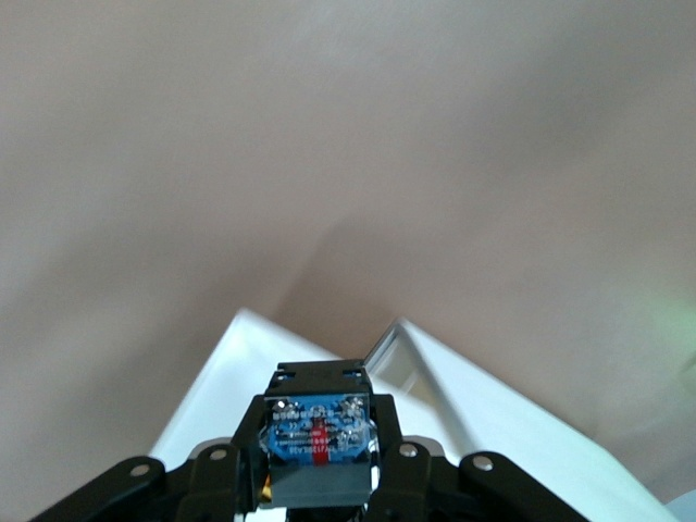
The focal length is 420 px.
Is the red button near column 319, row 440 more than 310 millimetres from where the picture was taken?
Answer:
No
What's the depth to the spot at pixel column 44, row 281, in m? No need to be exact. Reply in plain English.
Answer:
Seen from the camera, the spot at pixel column 44, row 281 lies at a depth of 0.40 metres.
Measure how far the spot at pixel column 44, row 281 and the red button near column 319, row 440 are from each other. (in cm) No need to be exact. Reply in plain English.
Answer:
A string stretched from the spot at pixel column 44, row 281 to the red button near column 319, row 440 would measure 40 centimetres.
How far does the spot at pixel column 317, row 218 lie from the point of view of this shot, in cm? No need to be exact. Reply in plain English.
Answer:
In this image, the depth of the spot at pixel column 317, row 218 is roughly 42 centimetres.
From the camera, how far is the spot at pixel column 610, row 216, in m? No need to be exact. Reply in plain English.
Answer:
From the viewpoint of this photo, the spot at pixel column 610, row 216 is 0.46 metres away.
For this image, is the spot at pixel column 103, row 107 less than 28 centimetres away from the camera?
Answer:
No
